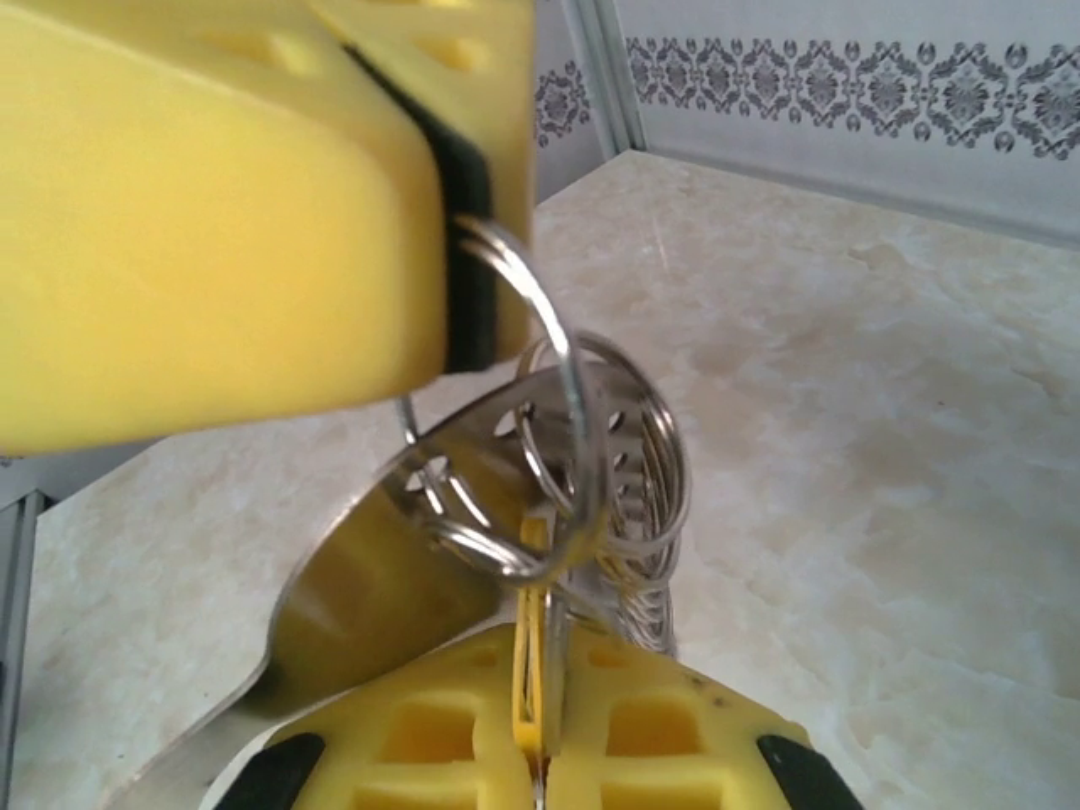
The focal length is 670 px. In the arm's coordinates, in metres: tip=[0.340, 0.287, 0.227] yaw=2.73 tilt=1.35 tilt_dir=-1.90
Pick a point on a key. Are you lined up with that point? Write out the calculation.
Key: at (530, 650)
Spot straight below the gripper: (544, 662)
Gap right in the image: about 0.005 m, after correcting for the viewing angle (in raw pixels, the point is left of the landing spot)
Gap up in the image: about -0.011 m
Image right, in the arm's axes = (cos(yaw), sin(yaw)) = (cos(2.73), sin(2.73)) = (-0.916, 0.400)
Image up, in the arm's axes = (-sin(yaw), cos(yaw)) = (-0.400, -0.916)
Move = gap right * image right + gap up * image up = 0.005 * (-0.916, 0.400) + (-0.011) * (-0.400, -0.916) = (0.000, 0.012) m
Goal = tip + move = (0.340, 0.287) + (0.000, 0.012) = (0.340, 0.299) m
Distance to move = sqrt(0.000^2 + 0.012^2) = 0.012 m
Lined up (within 0.02 m)? 0.012 < 0.02, so yes
